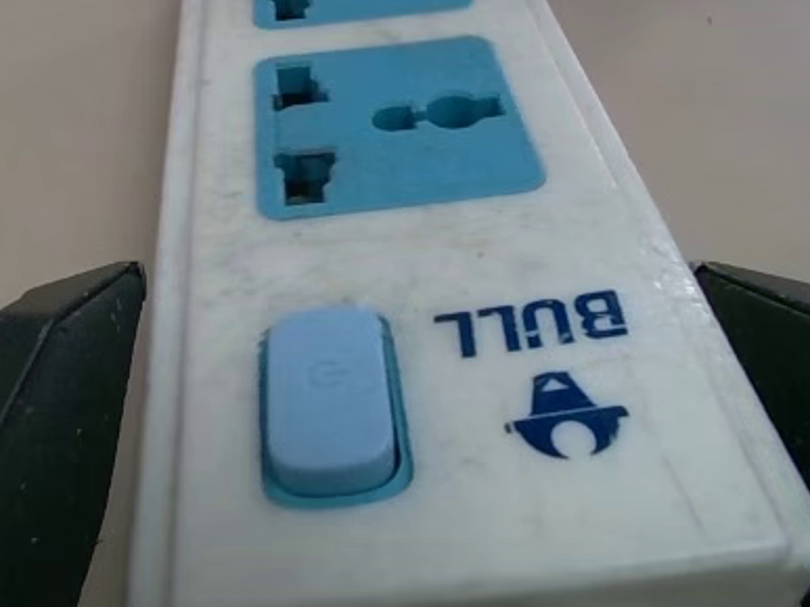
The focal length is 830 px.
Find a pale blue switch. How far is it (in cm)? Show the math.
Pixel: (327, 379)
Edges: (263, 404), (395, 398)
Size in pixels = √((395 − 263)² + (404 − 398)²) = 132 px
Real size ≈ 1.1 cm
Depth = focal length × real size / size in pixels = 830 × 1.1 / 132 = 6.9 cm
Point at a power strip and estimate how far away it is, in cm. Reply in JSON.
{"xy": [463, 453], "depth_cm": 6.9}
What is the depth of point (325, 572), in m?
0.062
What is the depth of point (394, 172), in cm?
9.5
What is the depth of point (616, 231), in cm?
8.5
